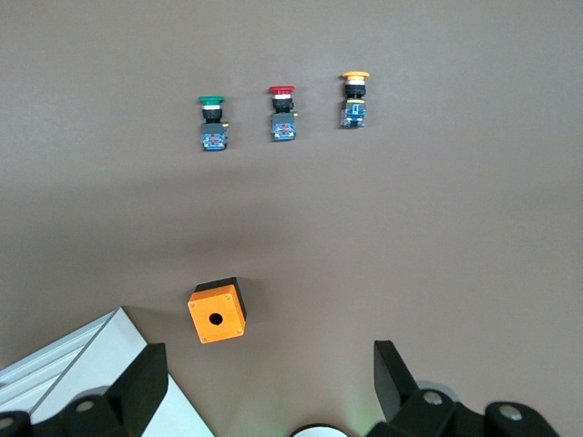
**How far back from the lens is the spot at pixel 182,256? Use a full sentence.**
Looking through the camera, the spot at pixel 182,256 is about 59.5 cm away.

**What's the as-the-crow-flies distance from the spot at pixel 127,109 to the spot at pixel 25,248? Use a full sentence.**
Measured point to point, the spot at pixel 127,109 and the spot at pixel 25,248 are 29.7 cm apart.

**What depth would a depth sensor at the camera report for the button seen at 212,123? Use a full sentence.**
Along the camera's viewing axis, the button seen at 212,123 is 51.5 cm out.

